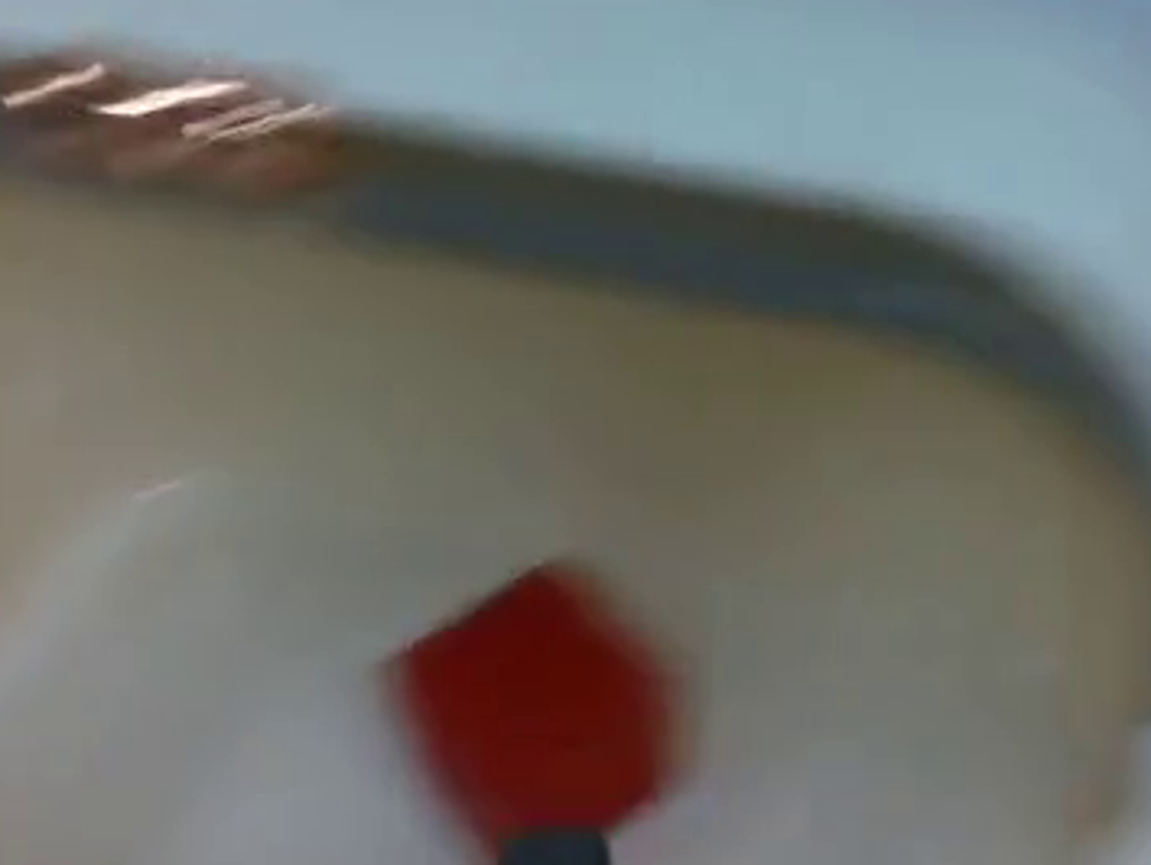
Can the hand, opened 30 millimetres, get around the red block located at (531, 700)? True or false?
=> false
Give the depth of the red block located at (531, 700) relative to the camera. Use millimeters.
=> The red block located at (531, 700) is at a depth of 481 millimetres.
